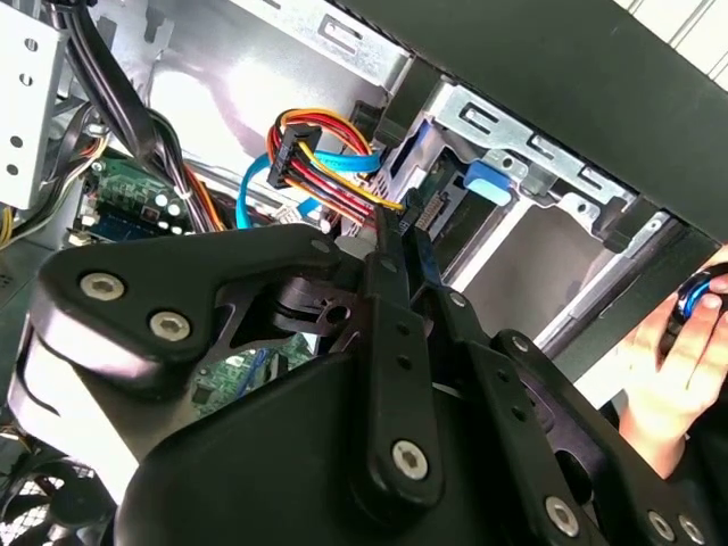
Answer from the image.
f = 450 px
the surface at (410, 353) camera range (mm): 87
the surface at (253, 522) depth (from camera) (mm): 55
the surface at (32, 223) distance from lens (mm): 298
the surface at (489, 162) camera distance (mm): 153
spatial distance the surface at (253, 522) to the surface at (269, 213) (mm): 284
